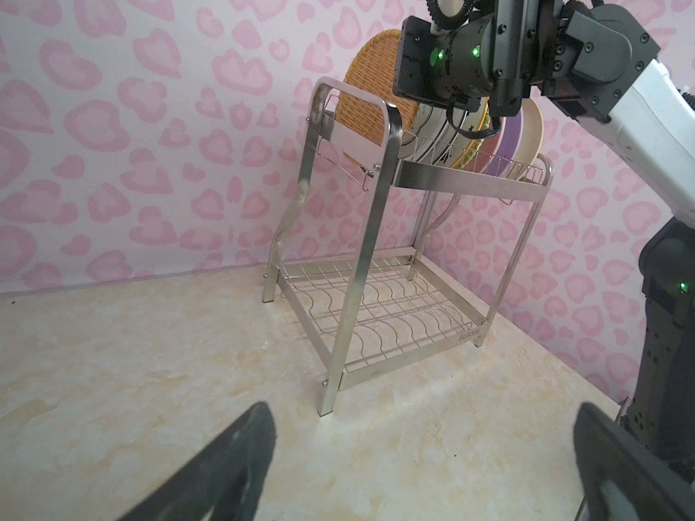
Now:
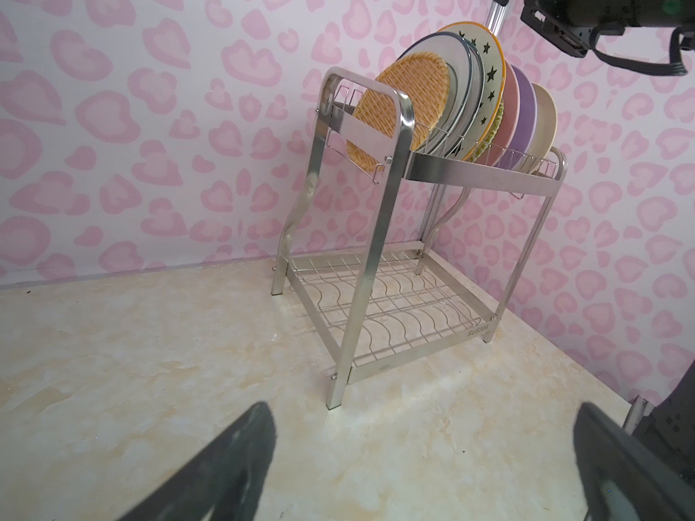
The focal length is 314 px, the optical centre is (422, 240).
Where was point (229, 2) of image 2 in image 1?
[220, 12]
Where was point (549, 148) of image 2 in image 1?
[536, 155]
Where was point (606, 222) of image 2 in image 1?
[593, 226]
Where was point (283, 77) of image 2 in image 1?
[274, 86]
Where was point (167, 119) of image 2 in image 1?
[157, 128]
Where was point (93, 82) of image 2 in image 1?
[82, 91]
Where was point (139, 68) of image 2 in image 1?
[129, 77]
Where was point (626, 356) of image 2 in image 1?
[615, 358]
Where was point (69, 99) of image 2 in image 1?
[57, 108]
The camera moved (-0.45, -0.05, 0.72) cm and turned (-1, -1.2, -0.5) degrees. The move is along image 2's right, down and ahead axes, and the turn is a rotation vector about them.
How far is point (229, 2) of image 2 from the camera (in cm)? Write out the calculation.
In image 1: (220, 12)
Lens distortion: small, but non-square pixels can throw off triangulation
Estimated depth: about 51.5 cm
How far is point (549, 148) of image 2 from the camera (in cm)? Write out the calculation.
In image 1: (536, 155)
Lens distortion: small
With the camera's turn undone = (536, 155) rotated by (1, 1.2, 0.5) degrees = (545, 149)
Disparity in x = 545 - 549 = -4 px, too small to triangulate
Estimated depth: about 54.4 cm
